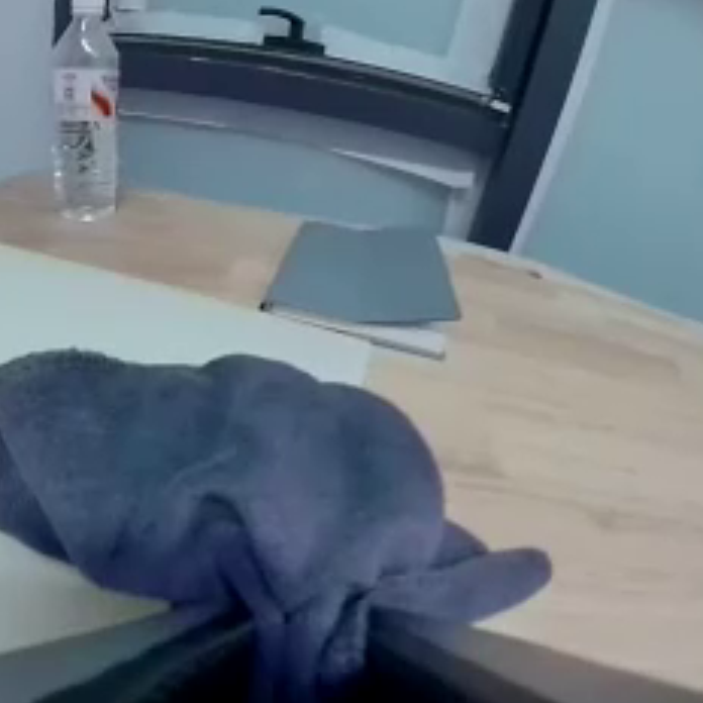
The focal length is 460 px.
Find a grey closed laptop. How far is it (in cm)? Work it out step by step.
Position in the image: (365, 277)
Opposite edges: (275, 270), (451, 280)
Span in pixels = √((451 − 275)² + (280 − 270)²) = 176 px
Physical span ≈ 15.4 cm
Distance from the camera = focal length × physical span / span in pixels = 460 × 15.4 / 176 = 40.2 cm
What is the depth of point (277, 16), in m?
0.756
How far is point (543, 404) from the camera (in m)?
0.328
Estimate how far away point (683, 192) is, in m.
0.801
